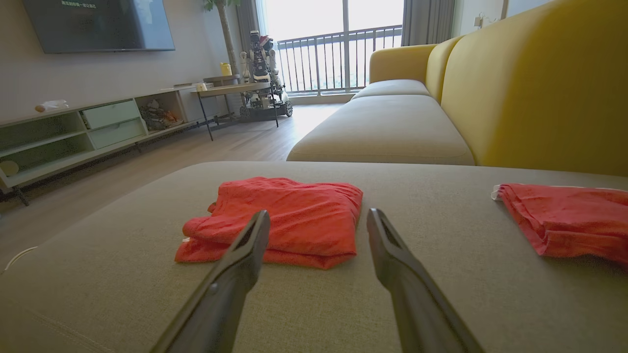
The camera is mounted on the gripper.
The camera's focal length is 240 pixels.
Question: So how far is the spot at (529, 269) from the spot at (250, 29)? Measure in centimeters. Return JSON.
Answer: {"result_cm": 437.4}

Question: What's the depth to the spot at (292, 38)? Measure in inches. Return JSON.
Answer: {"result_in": 149.7}

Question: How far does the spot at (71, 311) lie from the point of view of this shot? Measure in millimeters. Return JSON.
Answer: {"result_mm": 271}

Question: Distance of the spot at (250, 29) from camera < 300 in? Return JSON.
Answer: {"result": true}

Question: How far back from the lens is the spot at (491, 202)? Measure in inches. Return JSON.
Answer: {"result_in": 12.8}

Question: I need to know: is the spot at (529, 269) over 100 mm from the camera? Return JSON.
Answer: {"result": true}

